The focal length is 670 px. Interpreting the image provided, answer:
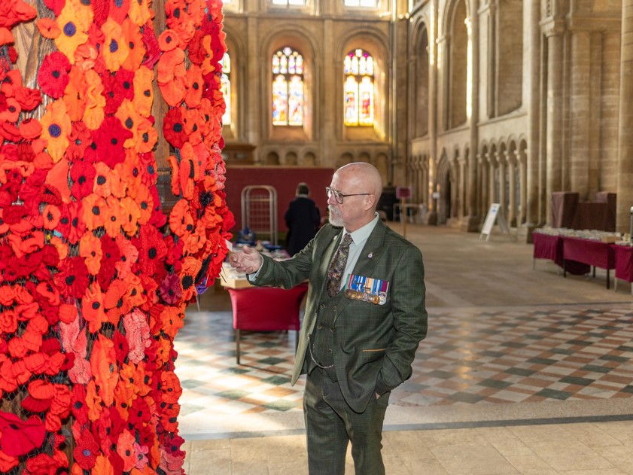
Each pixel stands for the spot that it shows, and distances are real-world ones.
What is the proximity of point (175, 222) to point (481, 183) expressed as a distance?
2152cm

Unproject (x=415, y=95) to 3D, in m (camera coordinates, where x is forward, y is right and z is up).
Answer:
(30.05, 4.42, 6.34)

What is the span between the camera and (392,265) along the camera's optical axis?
243 cm

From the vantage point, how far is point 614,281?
986cm

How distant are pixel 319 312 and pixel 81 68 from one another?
51.6 inches

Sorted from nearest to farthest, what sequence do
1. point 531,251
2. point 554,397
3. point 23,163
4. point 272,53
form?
1. point 23,163
2. point 554,397
3. point 531,251
4. point 272,53

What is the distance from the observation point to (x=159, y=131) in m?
1.79

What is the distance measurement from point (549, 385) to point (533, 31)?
14131 mm

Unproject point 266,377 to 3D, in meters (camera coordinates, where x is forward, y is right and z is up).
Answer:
(5.29, -0.40, -1.10)

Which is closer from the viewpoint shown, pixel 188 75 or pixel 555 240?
pixel 188 75

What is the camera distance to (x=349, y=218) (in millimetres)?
2461

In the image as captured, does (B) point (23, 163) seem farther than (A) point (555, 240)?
No

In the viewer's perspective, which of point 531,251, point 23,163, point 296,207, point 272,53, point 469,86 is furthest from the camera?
point 272,53

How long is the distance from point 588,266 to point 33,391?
10.6 m

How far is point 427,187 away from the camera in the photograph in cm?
2796

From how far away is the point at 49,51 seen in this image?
62.1 inches

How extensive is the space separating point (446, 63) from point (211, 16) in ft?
81.4

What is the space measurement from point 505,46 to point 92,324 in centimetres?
2123

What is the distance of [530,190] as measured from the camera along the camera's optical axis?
1744 cm

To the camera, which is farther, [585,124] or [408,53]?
[408,53]

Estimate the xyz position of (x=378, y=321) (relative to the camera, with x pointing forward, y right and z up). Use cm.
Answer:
(245, 22, -30)

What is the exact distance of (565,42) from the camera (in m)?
16.0

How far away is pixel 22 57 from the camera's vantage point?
1568 millimetres
